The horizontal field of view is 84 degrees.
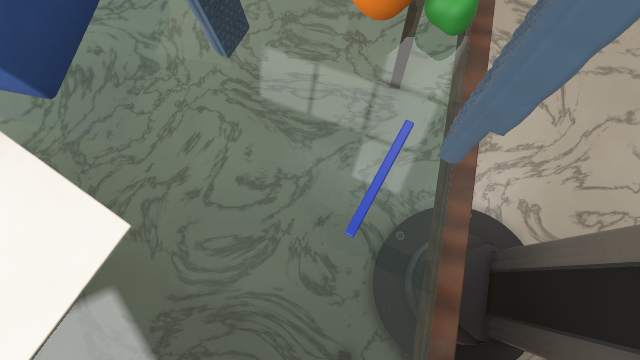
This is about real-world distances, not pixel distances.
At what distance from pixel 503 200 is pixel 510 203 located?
23 mm

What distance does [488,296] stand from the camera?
2.983ft

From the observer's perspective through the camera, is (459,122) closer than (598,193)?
Yes

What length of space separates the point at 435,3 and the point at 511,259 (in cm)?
65.1

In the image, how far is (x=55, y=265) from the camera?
391mm

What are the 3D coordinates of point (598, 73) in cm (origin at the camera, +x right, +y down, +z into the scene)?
(97.1, -37.1, 123.0)

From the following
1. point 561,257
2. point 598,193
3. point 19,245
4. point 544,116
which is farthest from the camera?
point 544,116

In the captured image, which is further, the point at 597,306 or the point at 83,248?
the point at 597,306

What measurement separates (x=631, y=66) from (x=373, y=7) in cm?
132.8

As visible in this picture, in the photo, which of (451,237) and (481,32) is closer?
(451,237)

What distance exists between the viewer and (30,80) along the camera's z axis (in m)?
0.416

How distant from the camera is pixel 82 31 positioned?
1.550 ft

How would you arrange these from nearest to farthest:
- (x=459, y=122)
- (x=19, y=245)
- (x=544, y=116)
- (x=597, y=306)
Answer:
(x=459, y=122)
(x=19, y=245)
(x=597, y=306)
(x=544, y=116)

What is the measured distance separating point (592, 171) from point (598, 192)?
0.070 m

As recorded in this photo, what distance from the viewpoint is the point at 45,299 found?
0.382 meters

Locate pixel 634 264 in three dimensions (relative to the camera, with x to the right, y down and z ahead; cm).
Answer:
(41.6, 11.2, 46.6)

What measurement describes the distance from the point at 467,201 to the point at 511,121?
0.305 m

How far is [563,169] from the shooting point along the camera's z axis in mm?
1148

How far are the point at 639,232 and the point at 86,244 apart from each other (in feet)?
2.270

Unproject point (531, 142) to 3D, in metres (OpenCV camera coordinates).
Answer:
(0.707, -0.125, 1.180)

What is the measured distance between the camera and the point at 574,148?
116.5 centimetres

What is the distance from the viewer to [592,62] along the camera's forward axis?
124.3 centimetres

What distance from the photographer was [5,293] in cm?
38.7
